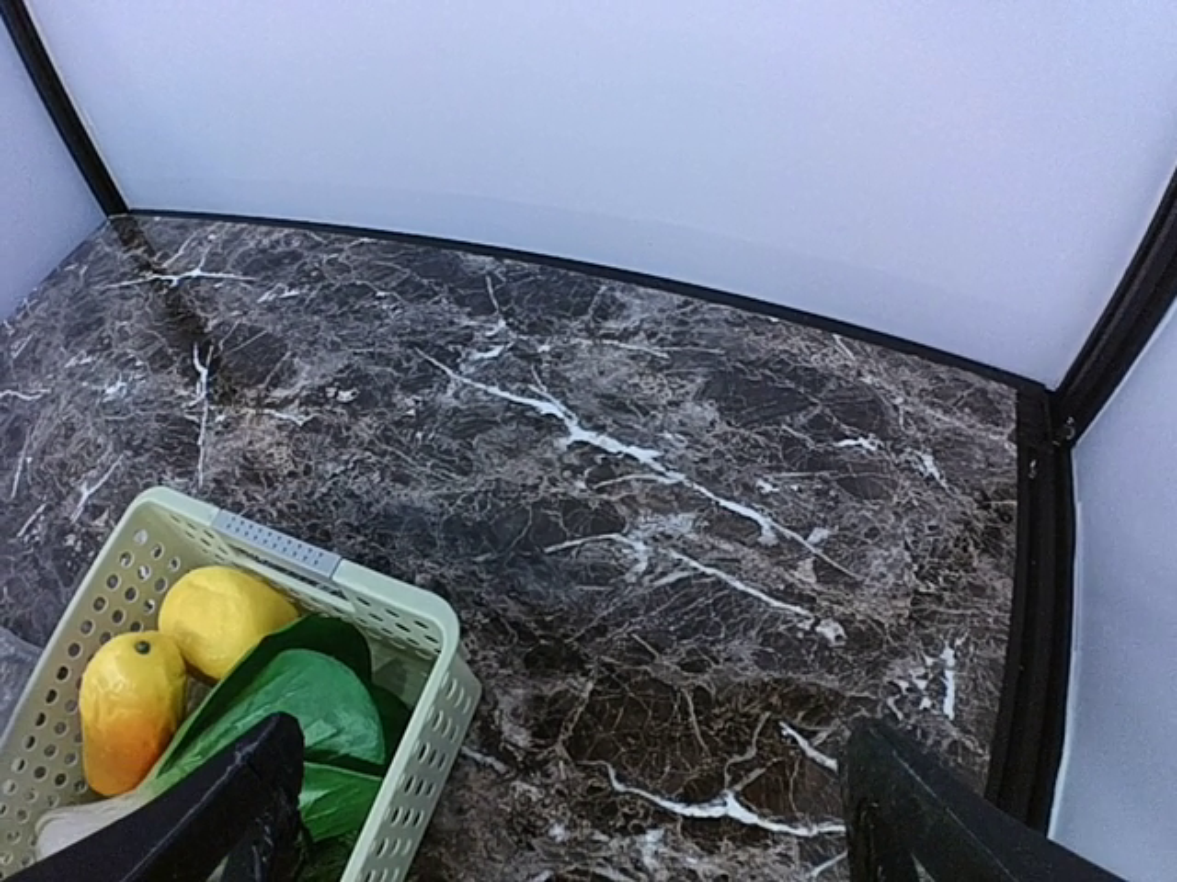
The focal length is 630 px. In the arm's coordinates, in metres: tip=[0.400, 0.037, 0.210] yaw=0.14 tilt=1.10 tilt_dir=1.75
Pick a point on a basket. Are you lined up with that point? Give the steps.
Basket: pixel (170, 533)
Spot straight below the gripper: (613, 823)
Offset right in the image ≈ -0.239 m
Offset up in the image ≈ 0.130 m
Image right, in the arm's axes = (cos(yaw), sin(yaw)) = (cos(0.14), sin(0.14)) = (0.990, 0.140)
Image up, in the arm's axes = (-sin(yaw), cos(yaw)) = (-0.140, 0.990)
Move = offset right × image right + offset up × image up = -0.239 × (0.990, 0.140) + 0.130 × (-0.140, 0.990) = (-0.255, 0.095) m
Goal = tip + move = (0.400, 0.037) + (-0.255, 0.095) = (0.145, 0.132) m
Distance to move = √((-0.255)² + 0.095²) = 0.272 m
Lined up (within 0.02 m)? 0.272 ≥ 0.02, so no
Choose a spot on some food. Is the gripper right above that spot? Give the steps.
Food: pixel (217, 610)
Spot straight below the gripper: (613, 823)
Offset right in the image ≈ -0.186 m
Offset up in the image ≈ 0.083 m
Image right, in the arm's axes = (cos(yaw), sin(yaw)) = (cos(0.14), sin(0.14)) = (0.990, 0.140)
Image up, in the arm's axes = (-sin(yaw), cos(yaw)) = (-0.140, 0.990)
Move = offset right × image right + offset up × image up = -0.186 × (0.990, 0.140) + 0.083 × (-0.140, 0.990) = (-0.196, 0.056) m
Goal = tip + move = (0.400, 0.037) + (-0.196, 0.056) = (0.204, 0.093) m
Distance to move = √((-0.196)² + 0.056²) = 0.204 m
Lined up (within 0.02 m)? 0.204 ≥ 0.02, so no
